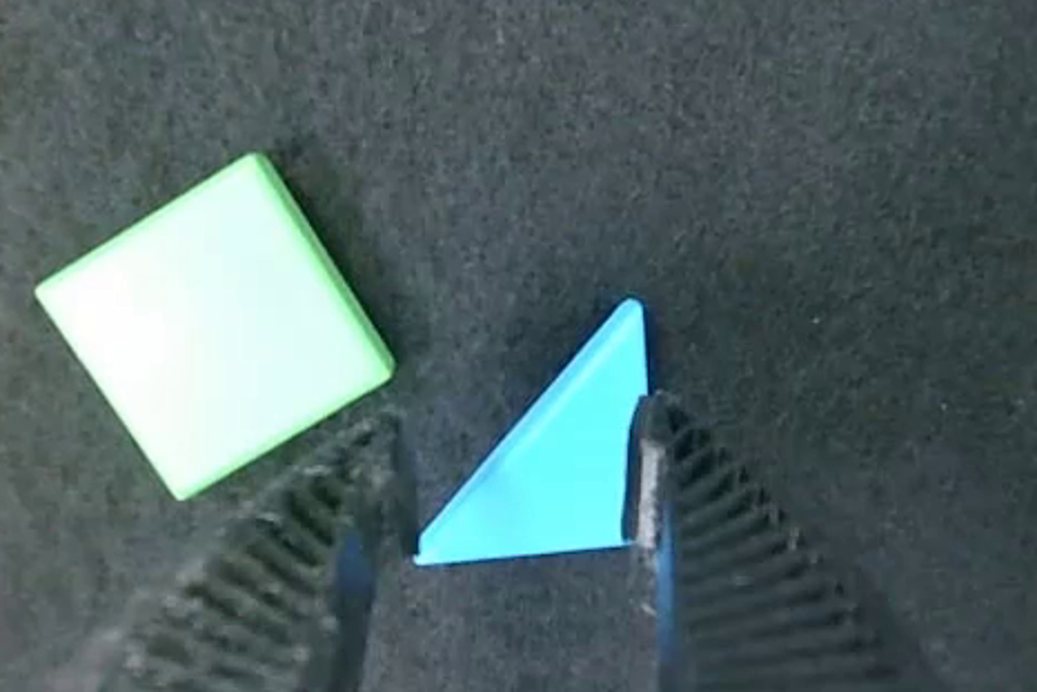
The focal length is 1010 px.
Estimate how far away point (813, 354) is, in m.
0.147
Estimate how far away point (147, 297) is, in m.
0.134
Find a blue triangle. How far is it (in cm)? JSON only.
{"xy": [546, 495], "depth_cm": 14.0}
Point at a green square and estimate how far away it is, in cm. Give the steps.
Location: (221, 332)
Endpoints: (108, 398), (330, 259)
Size in the image = √((330 - 108)² + (398 - 259)²) = 262 px
Physical size ≈ 3.5 cm
Distance from the camera = focal length · physical size / size in the image = 1010 · 3.5 / 262 = 13.5 cm
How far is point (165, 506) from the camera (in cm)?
14.8
